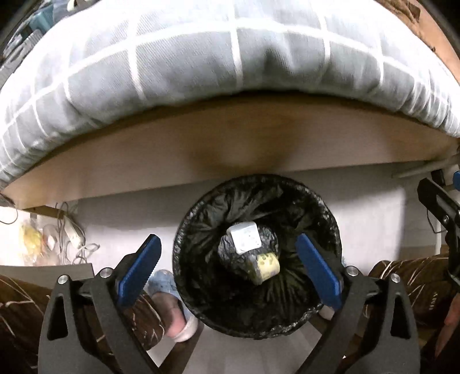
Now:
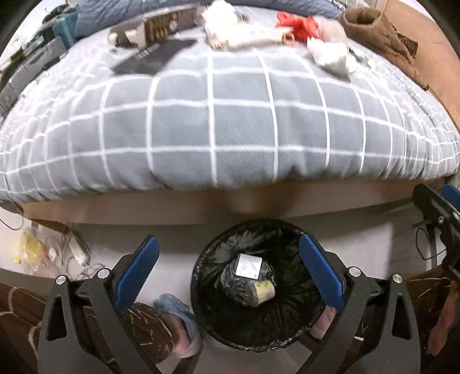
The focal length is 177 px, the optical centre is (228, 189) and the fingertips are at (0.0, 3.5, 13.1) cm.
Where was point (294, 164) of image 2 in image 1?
[269, 48]
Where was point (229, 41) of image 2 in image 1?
out of view
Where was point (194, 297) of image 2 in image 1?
[177, 273]
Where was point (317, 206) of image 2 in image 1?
[322, 158]
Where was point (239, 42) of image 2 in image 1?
out of view
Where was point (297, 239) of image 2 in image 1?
[300, 198]
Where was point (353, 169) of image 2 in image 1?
[370, 79]
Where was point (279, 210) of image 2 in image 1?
[276, 161]
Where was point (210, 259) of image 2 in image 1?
[193, 226]
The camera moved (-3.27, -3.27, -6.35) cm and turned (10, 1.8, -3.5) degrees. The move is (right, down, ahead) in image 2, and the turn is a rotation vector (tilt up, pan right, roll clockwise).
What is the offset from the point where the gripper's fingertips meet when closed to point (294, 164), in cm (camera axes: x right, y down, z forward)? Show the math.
In image 1: (269, 48)
Lens distortion: too large to triangulate
Depth ≈ 13.6 cm
Right of the camera ≈ 5.4 cm
Down from the camera ≈ -2.0 cm
From the fingertips = (right, down, depth) − fingertips = (5.4, -2.0, 13.6) − (0.0, 3.5, 13.1) = (5.4, -5.5, 0.5) cm
Would closing now pinch that exact spot? no
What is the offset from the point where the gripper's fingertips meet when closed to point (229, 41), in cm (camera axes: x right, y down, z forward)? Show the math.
In image 1: out of view, so can't triangulate
Depth ≈ 14.3 cm
Right of the camera ≈ 0.2 cm
Down from the camera ≈ -16.0 cm
From the fingertips = (right, down, depth) − fingertips = (0.2, -16.0, 14.3) − (0.0, 3.5, 13.1) = (0.2, -19.5, 1.2) cm
Would closing now pinch that exact spot? no
